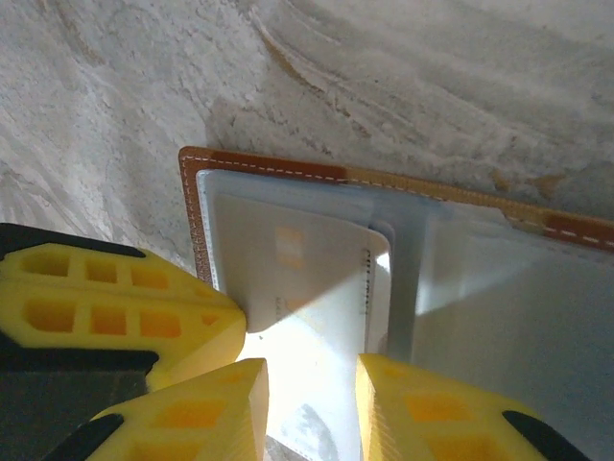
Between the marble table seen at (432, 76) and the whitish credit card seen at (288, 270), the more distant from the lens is the whitish credit card.
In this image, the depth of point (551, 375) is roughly 7.6 centimeters.
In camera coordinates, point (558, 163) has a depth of 6.5 centimeters.
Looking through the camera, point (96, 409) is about 7.8 centimeters away.
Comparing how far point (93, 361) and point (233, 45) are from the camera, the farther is point (233, 45).
